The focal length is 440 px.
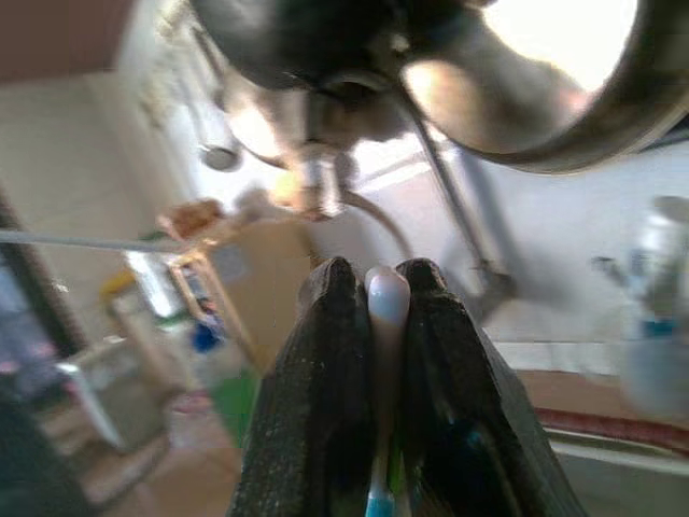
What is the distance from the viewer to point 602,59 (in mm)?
260

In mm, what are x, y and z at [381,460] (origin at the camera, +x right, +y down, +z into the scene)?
(6, 38, 78)

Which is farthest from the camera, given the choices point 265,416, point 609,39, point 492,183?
point 492,183

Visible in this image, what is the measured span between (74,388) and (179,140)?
537 mm

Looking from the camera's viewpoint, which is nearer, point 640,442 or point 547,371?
point 640,442

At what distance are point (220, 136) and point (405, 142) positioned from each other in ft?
1.347

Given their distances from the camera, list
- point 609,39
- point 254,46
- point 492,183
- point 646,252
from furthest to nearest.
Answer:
1. point 492,183
2. point 254,46
3. point 646,252
4. point 609,39

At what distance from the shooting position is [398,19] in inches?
12.35

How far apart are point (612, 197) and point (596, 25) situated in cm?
17.3

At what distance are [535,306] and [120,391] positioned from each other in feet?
2.545

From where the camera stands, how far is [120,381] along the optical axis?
33.18 inches

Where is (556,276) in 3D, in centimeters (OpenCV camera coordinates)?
(21.6, 2.5, 44.4)

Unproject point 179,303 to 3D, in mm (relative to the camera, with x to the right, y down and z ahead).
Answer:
(-335, 102, 864)

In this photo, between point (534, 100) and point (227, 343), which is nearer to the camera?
point (534, 100)

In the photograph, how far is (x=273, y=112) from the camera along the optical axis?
17.90 inches

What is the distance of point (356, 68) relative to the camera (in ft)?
1.205

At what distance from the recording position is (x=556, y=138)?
315mm

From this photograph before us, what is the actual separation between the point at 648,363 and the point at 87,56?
110.7cm

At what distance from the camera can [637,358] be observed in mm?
349

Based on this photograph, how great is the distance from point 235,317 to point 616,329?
1.438 feet

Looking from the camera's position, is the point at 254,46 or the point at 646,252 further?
the point at 254,46

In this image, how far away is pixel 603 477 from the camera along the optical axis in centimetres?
37.9

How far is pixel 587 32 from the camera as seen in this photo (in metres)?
0.259
